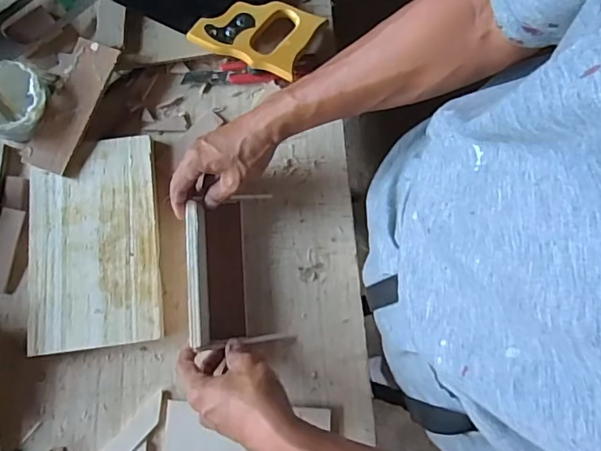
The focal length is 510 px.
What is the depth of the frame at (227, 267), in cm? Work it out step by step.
Edge pixels: (238, 201), (238, 343)
Real span ≈ 15.8 cm
Apparent span = 343 - 201 = 142 px
Distance = focal length × real span / apparent span = 510 × 15.8 / 142 = 56.7 cm
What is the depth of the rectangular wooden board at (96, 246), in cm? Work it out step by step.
Edge pixels: (97, 143), (110, 348)
Real span ≈ 23.5 cm
Apparent span = √((110 - 97)² + (348 - 143)²) = 205 px
Distance = focal length × real span / apparent span = 510 × 23.5 / 205 = 58.5 cm
